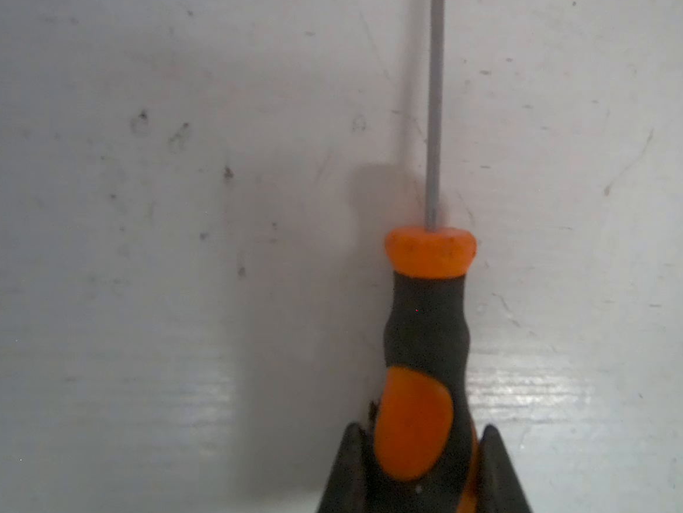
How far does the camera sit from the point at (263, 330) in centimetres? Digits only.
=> 9.7
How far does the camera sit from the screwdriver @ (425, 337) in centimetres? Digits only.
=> 7.9
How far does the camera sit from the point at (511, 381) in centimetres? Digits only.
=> 10.0
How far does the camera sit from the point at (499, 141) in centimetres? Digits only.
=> 8.6
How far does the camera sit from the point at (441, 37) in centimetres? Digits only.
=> 8.2
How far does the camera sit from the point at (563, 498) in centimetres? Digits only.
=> 10.7
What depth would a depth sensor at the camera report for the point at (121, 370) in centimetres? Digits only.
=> 9.9
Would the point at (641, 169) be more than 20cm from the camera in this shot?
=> no
